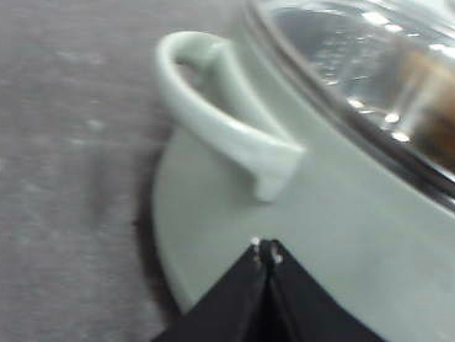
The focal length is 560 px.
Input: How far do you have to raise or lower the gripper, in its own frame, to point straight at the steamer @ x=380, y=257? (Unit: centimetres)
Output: down by 2.2 cm
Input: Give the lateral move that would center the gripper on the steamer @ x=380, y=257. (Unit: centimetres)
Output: right by 3.6 cm
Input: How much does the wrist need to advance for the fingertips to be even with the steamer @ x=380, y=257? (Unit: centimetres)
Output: around 3.6 cm
